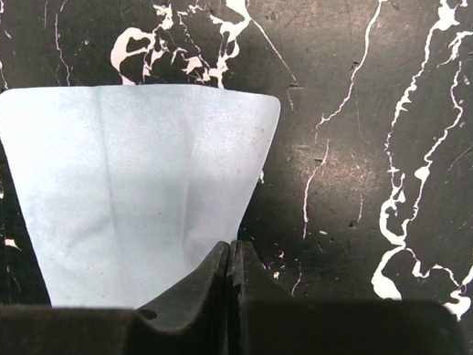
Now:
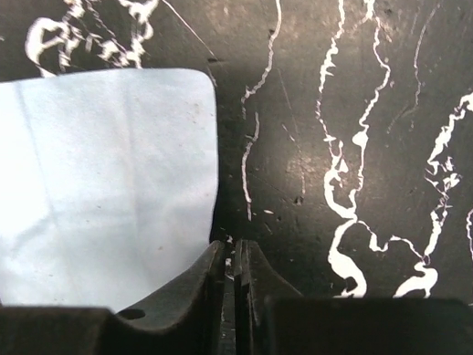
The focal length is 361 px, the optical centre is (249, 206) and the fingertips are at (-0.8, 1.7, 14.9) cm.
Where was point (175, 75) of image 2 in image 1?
[251, 99]
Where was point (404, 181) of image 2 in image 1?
[456, 215]
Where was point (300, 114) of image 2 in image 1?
[370, 145]
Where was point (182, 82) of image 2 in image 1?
[255, 106]
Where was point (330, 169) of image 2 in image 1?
[388, 198]
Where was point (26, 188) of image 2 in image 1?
[90, 189]
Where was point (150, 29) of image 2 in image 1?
[237, 49]
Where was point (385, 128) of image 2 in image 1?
[447, 165]
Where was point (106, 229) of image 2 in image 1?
[162, 235]
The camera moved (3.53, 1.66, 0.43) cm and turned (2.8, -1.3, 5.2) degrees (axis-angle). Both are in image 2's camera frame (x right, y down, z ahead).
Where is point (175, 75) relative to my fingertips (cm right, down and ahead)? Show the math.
Same point in image 1: (251, 99)
Lens distortion: small
Without the rotation = (251, 99) rotated by (-2.8, 1.3, -5.2) degrees = (250, 118)
Shift in x = 250 - 175 = 75 px
Pixels from centre = 250 - 249 = 1 px
Depth = (focal length * move right - pixels from centre * move ahead) / shift = (361 * 3.53 - 1 * 0.43) / 75 = (1274.33 - 0.43) / 75 = 1273.9 / 75 = 17.0 cm
Right of the camera = (x - centre x) * depth / focal length = (175 - 249) * 17.0 / 361 = -3.5 cm
Down from the camera = (y - centre y) * depth / focal length = (75 - 206) * 17.0 / 361 = -6.2 cm
From the fingertips = (right, down, depth) - fingertips = (-3.5, -6.2, 17.0) - (-0.8, 1.7, 14.9) = (-2.7, -7.9, 2.1) cm
Between the fingers? no
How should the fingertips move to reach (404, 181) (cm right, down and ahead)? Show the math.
Same point in image 1: (456, 215)
Lens distortion: small
Without the rotation = (456, 215) rotated by (-2.8, 1.3, -5.2) degrees = (468, 213)
Shift in x = 468 - 404 = 64 px
Pixels from centre = 468 - 249 = 219 px
Depth = (focal length * move right - pixels from centre * move ahead) / shift = (361 * 3.53 - 219 * 0.43) / 64 = (1274.33 - 94.17) / 64 = 1180.16 / 64 = 18.4 cm
Right of the camera = (x - centre x) * depth / focal length = (404 - 249) * 18.4 / 361 = 7.9 cm
Down from the camera = (y - centre y) * depth / focal length = (181 - 206) * 18.4 / 361 = -1.3 cm
From the fingertips = (right, down, depth) - fingertips = (7.9, -1.3, 18.4) - (-0.8, 1.7, 14.9) = (8.7, -3.0, 3.5) cm
Between the fingers? no
